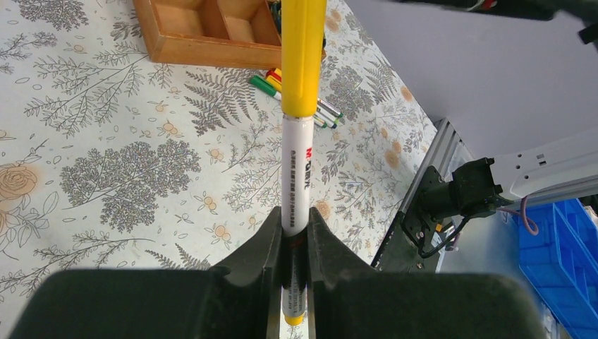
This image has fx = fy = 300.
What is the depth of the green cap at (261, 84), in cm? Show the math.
Actual size ≈ 4.2 cm
Edge pixels: (251, 77), (275, 94)
Size in pixels = √((275 − 251)² + (94 − 77)²) = 29 px
Depth = focal length × actual size ÷ size in pixels = 300 × 4.2 ÷ 29 = 43.4 cm
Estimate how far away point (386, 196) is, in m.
0.54
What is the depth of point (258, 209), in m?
0.38
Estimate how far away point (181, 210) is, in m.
0.32
